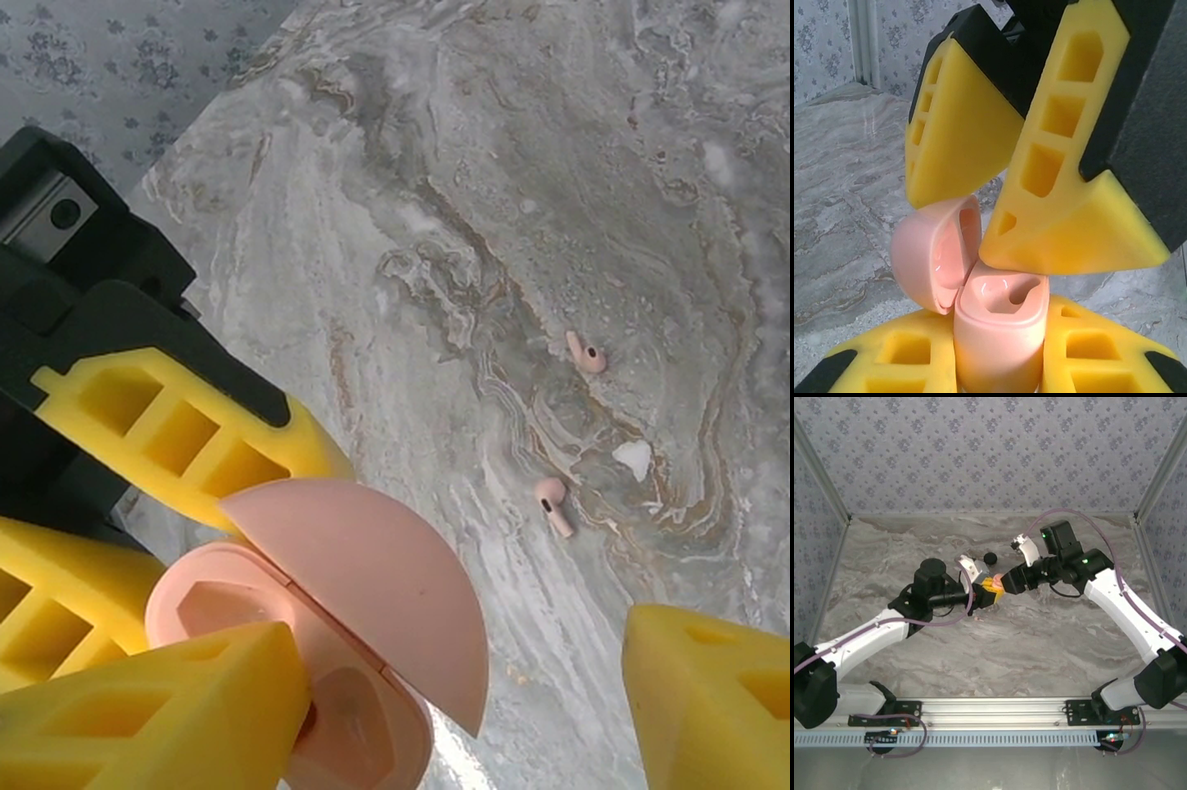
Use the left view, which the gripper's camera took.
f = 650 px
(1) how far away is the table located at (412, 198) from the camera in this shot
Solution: About 18.1 inches.
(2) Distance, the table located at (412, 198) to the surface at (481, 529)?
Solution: About 9.5 inches.
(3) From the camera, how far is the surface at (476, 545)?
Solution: About 13.9 inches.
